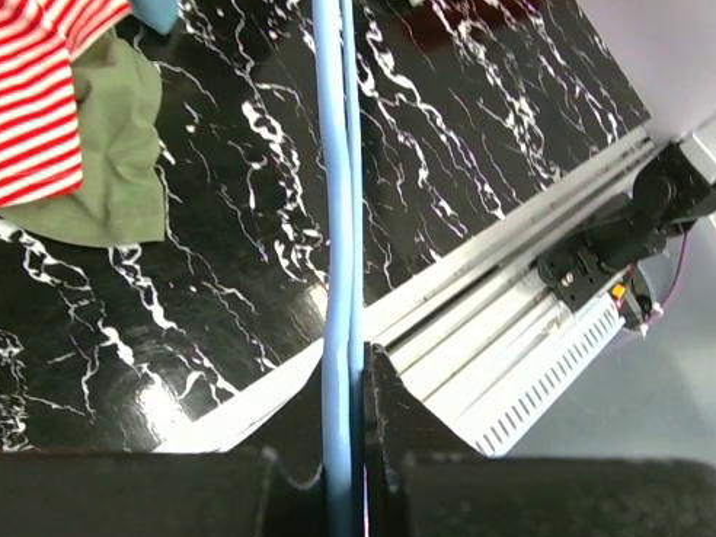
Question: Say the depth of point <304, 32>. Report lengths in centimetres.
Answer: 54.3

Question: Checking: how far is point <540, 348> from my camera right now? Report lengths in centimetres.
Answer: 54.7

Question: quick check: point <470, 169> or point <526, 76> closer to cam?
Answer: point <470, 169>

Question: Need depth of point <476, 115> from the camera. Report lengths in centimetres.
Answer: 61.8

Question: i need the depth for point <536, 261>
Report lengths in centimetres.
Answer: 58.8

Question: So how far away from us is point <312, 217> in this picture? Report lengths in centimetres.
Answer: 47.8

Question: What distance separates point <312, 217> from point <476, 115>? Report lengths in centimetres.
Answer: 25.1

